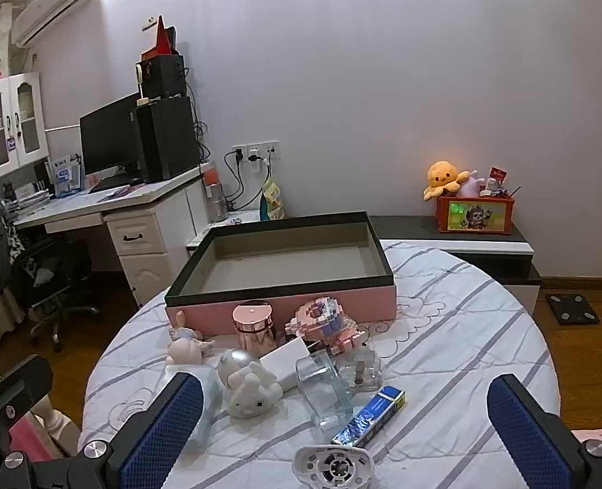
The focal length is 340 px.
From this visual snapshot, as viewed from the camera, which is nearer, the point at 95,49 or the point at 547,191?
the point at 547,191

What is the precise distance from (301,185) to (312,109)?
1.234ft

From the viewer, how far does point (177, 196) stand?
1429 millimetres

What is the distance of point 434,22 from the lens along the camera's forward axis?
118.7 cm

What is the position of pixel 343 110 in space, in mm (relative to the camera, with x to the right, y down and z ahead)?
(176, -613, 1458)

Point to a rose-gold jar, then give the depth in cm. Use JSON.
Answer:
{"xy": [255, 324], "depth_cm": 35.0}

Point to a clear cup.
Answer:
(325, 390)

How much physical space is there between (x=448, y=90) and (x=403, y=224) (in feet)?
2.14

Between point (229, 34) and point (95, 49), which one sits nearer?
point (229, 34)

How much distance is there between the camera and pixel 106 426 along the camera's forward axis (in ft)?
0.92

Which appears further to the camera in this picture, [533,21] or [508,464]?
[533,21]

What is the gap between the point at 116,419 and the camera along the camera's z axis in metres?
0.29

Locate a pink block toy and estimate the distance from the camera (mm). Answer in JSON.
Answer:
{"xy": [322, 321], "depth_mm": 340}

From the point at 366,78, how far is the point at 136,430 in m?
1.55

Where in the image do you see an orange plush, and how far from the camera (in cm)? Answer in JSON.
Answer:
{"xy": [443, 177], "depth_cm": 130.0}

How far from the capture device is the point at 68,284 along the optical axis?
1.65 meters

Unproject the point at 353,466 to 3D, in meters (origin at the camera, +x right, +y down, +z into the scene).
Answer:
(0.032, 0.148, 0.191)

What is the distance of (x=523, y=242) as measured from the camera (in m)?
1.18

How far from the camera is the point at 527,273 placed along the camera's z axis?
45.47 inches

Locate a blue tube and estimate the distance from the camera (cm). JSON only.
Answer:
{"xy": [369, 415], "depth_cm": 25.7}

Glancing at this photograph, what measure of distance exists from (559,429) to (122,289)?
96.79 inches

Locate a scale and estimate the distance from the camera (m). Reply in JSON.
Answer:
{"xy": [570, 308], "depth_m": 1.280}

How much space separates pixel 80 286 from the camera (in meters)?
1.90
